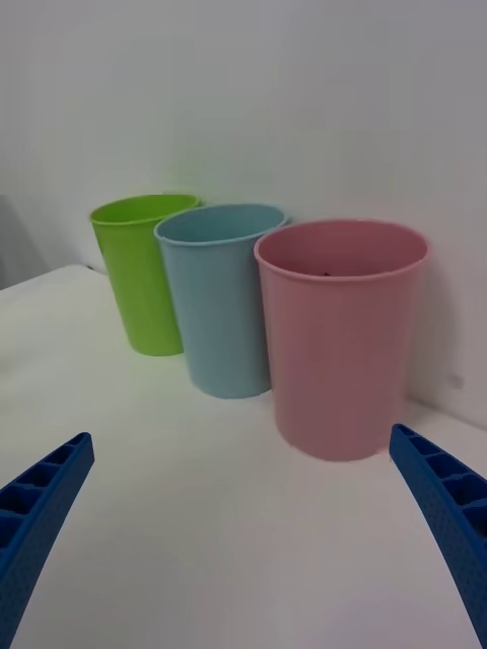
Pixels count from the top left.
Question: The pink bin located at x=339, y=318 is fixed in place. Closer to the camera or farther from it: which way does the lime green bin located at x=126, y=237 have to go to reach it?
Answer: closer

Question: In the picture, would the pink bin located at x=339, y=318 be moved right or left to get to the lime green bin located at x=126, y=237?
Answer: left

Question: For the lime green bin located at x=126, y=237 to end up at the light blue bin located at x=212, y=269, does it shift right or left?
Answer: right

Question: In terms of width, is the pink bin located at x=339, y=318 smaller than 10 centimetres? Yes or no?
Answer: No

